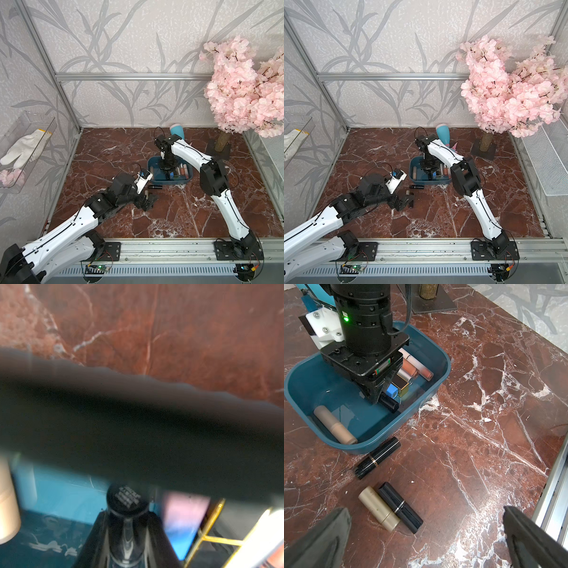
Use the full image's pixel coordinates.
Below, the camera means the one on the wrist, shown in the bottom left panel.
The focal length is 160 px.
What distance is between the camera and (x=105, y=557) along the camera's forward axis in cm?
7.8

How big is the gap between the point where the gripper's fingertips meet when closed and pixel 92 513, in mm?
33

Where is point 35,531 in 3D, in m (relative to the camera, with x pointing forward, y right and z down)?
(0.119, -0.085, 0.078)

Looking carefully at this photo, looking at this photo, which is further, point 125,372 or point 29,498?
point 29,498

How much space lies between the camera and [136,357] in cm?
6.9

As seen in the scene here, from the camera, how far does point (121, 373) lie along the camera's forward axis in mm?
72

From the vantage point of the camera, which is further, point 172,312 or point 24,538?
point 24,538

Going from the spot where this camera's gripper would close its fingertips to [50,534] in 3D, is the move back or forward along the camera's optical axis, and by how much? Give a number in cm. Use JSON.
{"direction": "forward", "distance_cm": 2.6}

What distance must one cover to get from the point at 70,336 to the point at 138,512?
0.08 meters

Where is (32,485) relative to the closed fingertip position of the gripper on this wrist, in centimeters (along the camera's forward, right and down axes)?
(0.5, -6.4, -1.4)

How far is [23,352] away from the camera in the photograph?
2.63 inches

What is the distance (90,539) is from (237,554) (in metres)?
0.08

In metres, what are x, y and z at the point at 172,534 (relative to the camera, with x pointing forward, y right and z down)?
(0.085, 0.016, 0.053)

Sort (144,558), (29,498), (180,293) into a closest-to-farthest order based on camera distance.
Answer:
(180,293)
(144,558)
(29,498)

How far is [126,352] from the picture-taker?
68 millimetres

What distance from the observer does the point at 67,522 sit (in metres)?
0.12

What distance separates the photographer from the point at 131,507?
0.244ft

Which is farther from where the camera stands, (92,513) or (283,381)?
(92,513)

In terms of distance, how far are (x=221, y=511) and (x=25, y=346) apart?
0.11 metres

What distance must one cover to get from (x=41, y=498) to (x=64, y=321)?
0.10 metres

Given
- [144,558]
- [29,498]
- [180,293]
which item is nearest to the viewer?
[180,293]

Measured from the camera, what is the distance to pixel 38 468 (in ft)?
0.31

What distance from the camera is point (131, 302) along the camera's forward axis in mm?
60

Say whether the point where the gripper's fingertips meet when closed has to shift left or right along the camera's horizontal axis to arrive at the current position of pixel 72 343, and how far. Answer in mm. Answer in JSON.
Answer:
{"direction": "left", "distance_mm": 21}

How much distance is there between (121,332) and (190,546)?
10.6 centimetres

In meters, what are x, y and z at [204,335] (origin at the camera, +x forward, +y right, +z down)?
(0.066, 0.024, -0.033)
